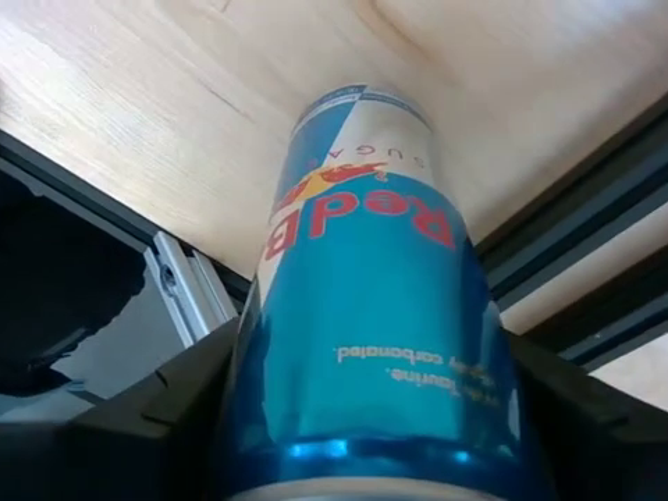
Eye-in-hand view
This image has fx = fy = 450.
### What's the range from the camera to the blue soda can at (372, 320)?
Roughly 0.07 metres from the viewpoint.

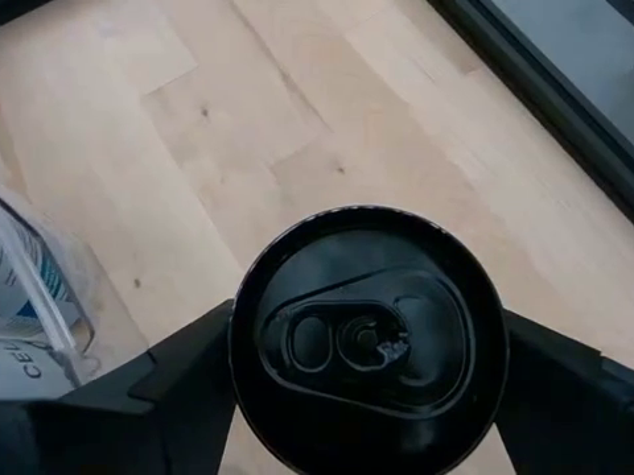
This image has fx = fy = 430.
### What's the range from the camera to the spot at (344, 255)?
Roughly 0.08 metres from the viewpoint.

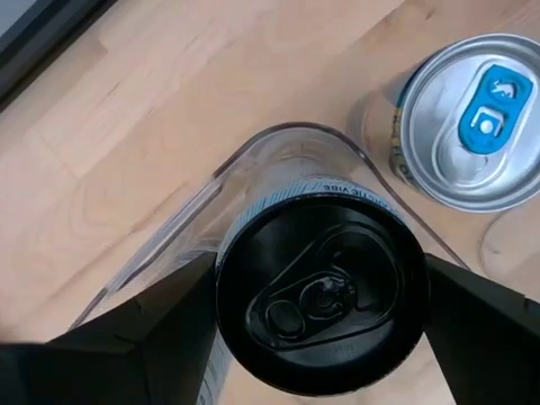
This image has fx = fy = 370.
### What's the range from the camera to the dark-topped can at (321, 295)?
Roughly 0.09 metres from the viewpoint.

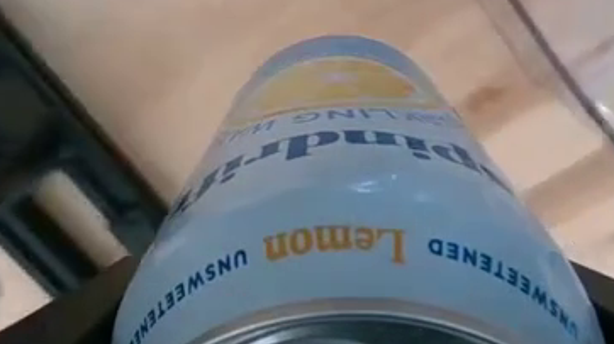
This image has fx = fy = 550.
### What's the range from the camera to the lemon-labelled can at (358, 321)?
Roughly 0.05 metres from the viewpoint.

